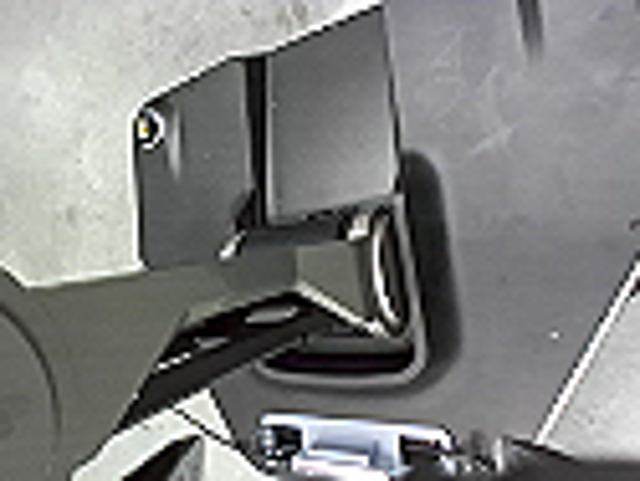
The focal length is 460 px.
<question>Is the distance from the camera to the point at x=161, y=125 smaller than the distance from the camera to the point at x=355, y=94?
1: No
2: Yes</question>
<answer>1</answer>
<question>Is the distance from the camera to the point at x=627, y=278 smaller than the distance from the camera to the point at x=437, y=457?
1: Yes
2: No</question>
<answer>1</answer>
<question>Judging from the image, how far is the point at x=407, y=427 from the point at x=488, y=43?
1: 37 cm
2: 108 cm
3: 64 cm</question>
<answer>1</answer>
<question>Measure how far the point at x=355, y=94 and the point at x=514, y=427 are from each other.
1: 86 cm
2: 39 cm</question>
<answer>2</answer>
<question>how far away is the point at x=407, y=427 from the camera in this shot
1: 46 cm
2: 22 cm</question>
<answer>1</answer>
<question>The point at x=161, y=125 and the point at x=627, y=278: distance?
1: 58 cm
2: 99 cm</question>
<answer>1</answer>
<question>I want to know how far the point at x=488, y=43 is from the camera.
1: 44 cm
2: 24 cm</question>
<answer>1</answer>
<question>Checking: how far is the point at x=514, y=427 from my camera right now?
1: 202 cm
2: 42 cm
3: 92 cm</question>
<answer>2</answer>
